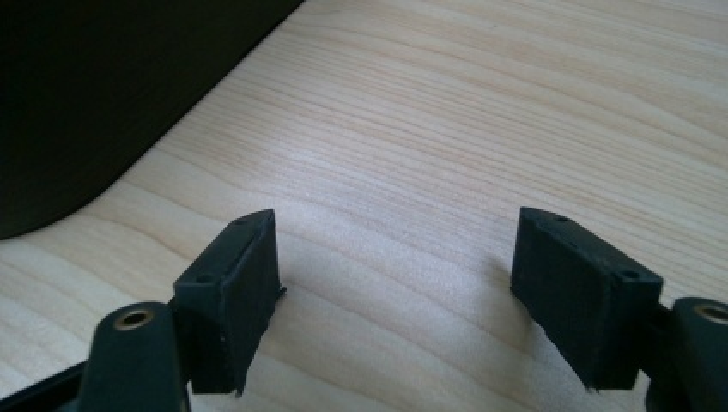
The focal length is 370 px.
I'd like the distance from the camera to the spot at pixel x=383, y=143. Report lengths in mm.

Roughly 131 millimeters.

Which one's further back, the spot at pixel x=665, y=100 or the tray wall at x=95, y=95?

The spot at pixel x=665, y=100 is farther.

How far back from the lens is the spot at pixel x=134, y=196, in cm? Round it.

It's 12 centimeters away.

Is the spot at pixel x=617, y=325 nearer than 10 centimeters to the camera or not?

yes

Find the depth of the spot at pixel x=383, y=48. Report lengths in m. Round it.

The spot at pixel x=383, y=48 sits about 0.16 meters away.

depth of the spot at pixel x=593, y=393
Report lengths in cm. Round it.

The spot at pixel x=593, y=393 sits about 9 centimeters away.

